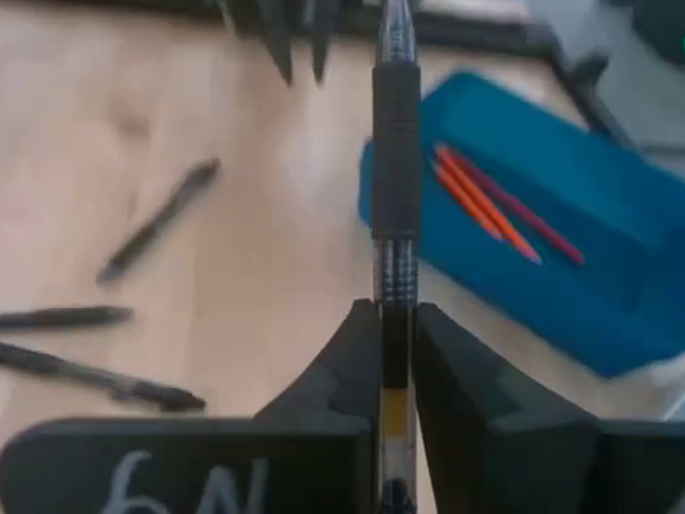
Question: Someone directly behind the camera, looking where it looks, wants to face the blue bin located at (554, 168). Should they turn left or right?
Answer: right

Question: A crop window starts centred on the image; to bring it closer to the blue bin located at (554, 168), should it slide right or left?
Answer: right

